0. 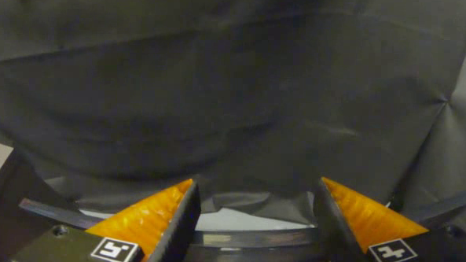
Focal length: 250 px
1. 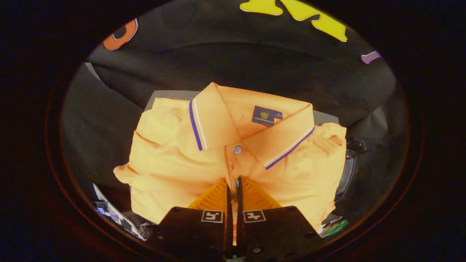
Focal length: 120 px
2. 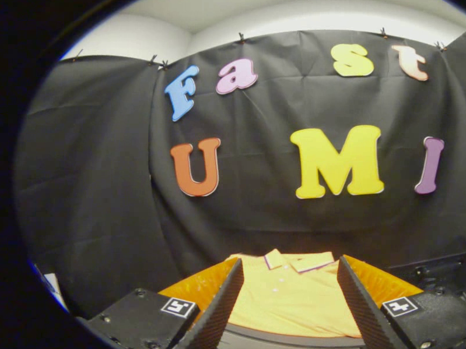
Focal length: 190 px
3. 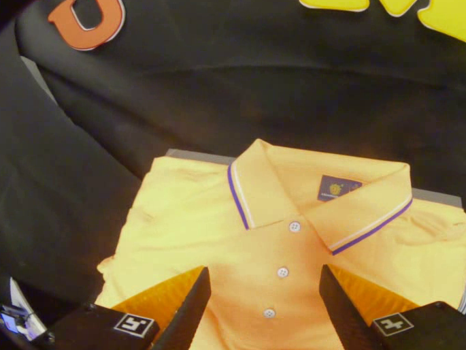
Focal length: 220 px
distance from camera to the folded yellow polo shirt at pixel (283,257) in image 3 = 150 mm
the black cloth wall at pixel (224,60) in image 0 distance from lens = 482 mm
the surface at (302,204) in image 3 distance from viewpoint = 174 mm
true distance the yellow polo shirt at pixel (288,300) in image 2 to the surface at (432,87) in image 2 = 1120 mm
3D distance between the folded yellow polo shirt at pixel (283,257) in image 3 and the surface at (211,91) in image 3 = 542 mm
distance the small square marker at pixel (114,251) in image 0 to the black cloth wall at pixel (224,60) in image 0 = 458 mm
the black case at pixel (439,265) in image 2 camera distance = 193 mm
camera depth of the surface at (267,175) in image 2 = 793 mm
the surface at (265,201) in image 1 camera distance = 87 mm
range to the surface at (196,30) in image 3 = 376 mm
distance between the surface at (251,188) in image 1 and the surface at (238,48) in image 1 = 454 mm
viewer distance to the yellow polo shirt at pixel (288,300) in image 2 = 261 mm
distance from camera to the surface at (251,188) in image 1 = 114 mm
